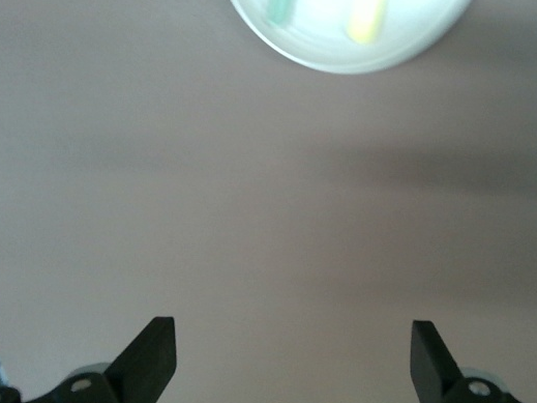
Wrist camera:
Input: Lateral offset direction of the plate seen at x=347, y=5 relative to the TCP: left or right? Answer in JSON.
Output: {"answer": "right"}
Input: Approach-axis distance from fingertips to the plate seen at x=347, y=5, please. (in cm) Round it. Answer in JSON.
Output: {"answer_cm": 18}
